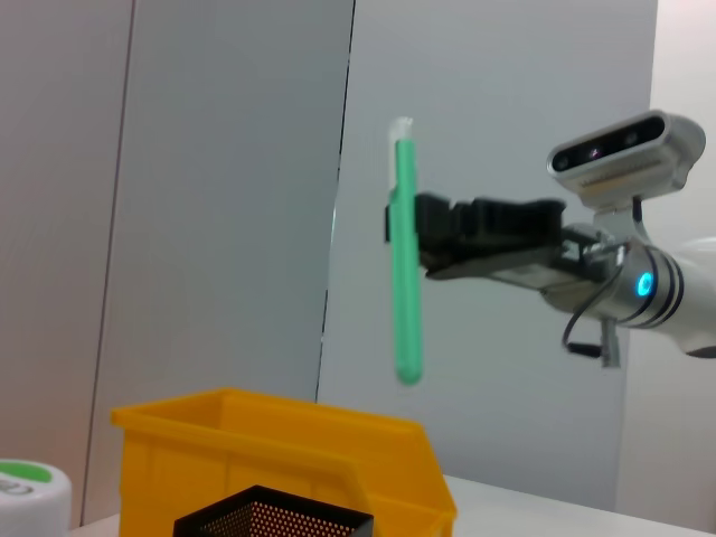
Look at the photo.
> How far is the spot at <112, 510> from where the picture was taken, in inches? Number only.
23.7
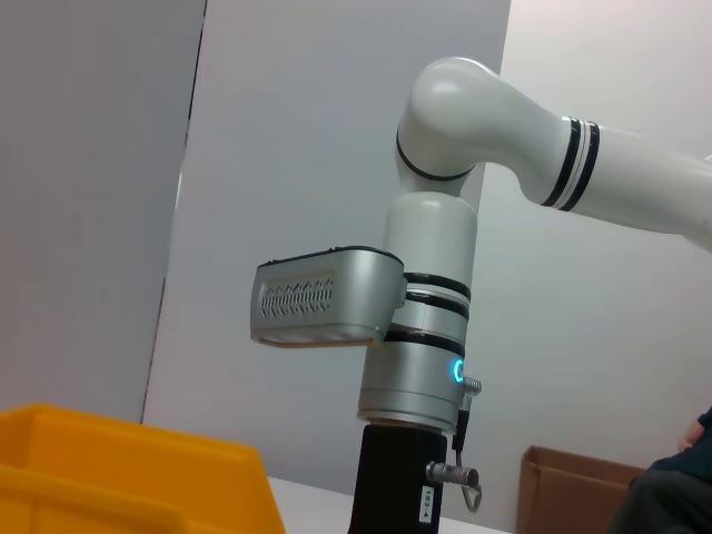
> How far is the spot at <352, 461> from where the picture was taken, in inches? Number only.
35.7
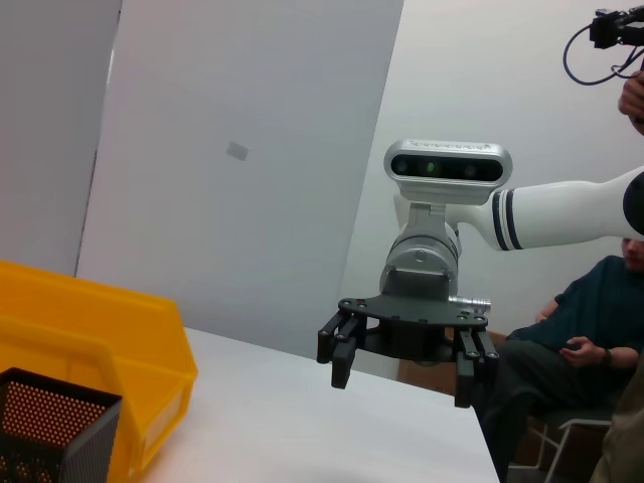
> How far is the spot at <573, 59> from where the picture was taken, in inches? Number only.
102.5
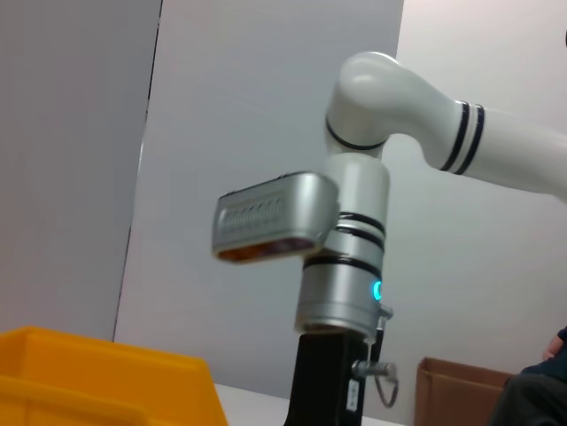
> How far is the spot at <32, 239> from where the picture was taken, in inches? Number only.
25.6
